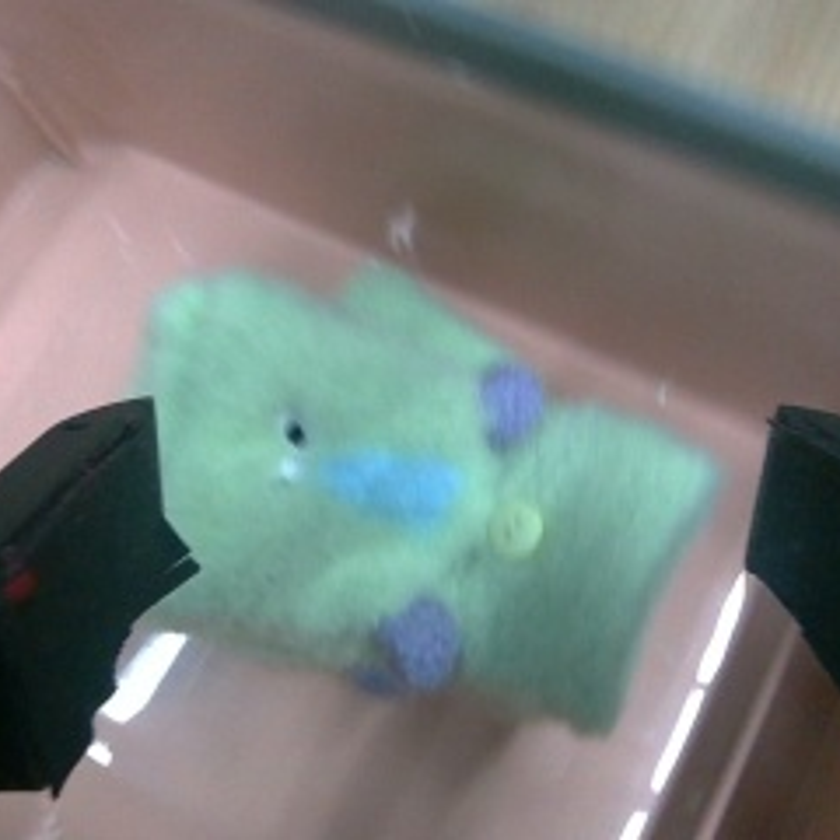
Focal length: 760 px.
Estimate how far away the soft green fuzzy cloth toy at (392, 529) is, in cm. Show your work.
Physical size ≈ 7.2 cm
Opposite edges: (347, 672), (459, 322)
Size in pixels = √((459 − 347)² + (672 − 322)²) = 367 px
Distance from the camera = focal length × physical size ÷ size in pixels = 760 × 7.2 ÷ 367 = 14.9 cm
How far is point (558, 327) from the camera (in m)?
0.184
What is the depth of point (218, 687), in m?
0.178
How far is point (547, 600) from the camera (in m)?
0.139
